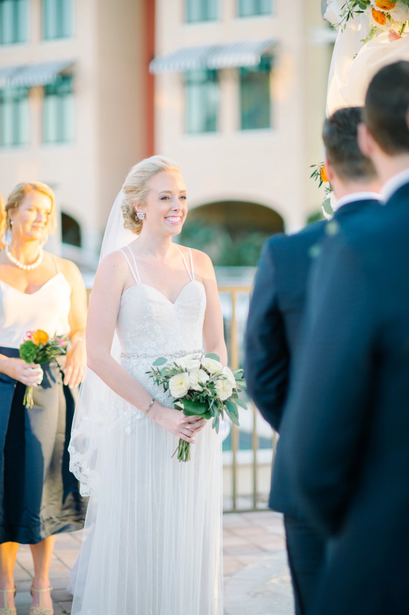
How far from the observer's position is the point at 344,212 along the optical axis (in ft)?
5.47

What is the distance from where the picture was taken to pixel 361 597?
1347 mm

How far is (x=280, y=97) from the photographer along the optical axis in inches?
808

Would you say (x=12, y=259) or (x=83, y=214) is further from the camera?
(x=83, y=214)

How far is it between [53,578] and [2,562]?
492 mm

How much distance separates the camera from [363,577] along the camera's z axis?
1.34 m

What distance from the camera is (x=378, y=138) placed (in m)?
1.44

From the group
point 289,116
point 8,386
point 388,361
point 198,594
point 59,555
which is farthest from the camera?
point 289,116

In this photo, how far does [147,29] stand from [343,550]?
2405 cm

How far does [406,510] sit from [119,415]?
1882 mm

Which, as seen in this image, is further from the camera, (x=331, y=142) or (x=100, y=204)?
(x=100, y=204)

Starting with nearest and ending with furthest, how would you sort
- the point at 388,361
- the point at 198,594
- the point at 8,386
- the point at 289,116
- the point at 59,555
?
the point at 388,361 < the point at 198,594 < the point at 8,386 < the point at 59,555 < the point at 289,116

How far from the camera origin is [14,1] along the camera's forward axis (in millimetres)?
22859

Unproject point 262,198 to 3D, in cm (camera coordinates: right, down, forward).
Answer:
(170, -320, 2105)

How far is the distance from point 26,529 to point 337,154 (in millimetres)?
2480

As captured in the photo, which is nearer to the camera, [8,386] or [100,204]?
[8,386]

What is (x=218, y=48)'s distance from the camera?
20.8 meters

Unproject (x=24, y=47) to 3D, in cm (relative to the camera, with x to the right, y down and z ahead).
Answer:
(-570, -825, 2277)

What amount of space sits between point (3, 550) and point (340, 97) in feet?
8.50

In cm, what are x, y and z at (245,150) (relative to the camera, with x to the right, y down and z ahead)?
(121, -463, 2111)

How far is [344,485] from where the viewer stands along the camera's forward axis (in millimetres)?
1349

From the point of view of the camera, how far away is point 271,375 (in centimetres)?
190

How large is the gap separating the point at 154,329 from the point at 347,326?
1.79 m
